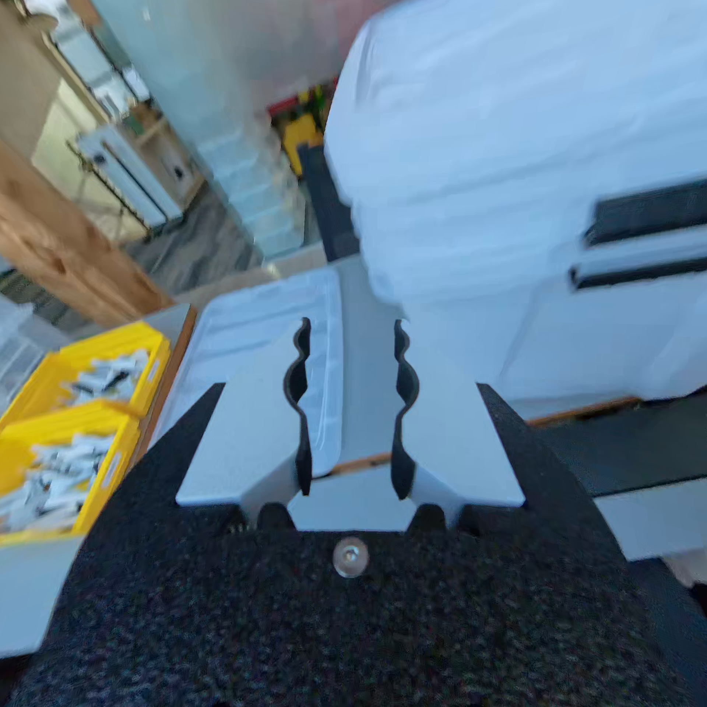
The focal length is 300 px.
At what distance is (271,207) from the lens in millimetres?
2237

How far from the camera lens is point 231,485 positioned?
6.5 cm

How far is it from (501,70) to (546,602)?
0.215 metres

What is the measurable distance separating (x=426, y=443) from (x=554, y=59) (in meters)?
0.186

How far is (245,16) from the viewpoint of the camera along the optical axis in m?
1.460

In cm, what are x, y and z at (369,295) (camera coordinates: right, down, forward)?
(3.8, -13.9, 71.3)

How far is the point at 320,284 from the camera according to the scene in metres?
0.793

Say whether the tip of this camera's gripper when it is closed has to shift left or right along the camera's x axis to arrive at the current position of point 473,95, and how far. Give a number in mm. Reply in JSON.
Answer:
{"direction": "right", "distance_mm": 55}

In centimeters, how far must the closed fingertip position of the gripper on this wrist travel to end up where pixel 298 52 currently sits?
214.2

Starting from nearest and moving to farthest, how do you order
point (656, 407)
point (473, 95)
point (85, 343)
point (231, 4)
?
point (473, 95)
point (656, 407)
point (85, 343)
point (231, 4)

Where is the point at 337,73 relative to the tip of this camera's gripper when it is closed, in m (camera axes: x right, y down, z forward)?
(-0.087, -1.537, 1.490)

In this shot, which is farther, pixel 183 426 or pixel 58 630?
pixel 183 426

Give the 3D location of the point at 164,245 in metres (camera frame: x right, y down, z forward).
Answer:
(-2.233, -1.283, 3.510)

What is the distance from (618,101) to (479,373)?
274mm

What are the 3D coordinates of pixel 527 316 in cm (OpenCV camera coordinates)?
(15.6, -3.3, 26.6)

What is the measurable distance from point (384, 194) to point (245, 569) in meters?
0.175

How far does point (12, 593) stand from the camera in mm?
485

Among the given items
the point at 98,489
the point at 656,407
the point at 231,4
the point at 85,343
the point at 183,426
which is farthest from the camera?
the point at 231,4

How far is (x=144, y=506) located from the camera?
0.200 ft

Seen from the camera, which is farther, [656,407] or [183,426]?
[656,407]

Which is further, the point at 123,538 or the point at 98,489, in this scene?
the point at 98,489

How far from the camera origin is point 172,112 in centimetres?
172.6

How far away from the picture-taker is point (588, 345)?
31.6 cm

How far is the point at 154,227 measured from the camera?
12.939 feet

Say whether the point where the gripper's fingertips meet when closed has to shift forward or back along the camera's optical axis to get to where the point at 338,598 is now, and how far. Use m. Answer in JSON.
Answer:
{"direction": "back", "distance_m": 0.107}

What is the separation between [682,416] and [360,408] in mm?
442

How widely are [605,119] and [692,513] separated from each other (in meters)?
0.436
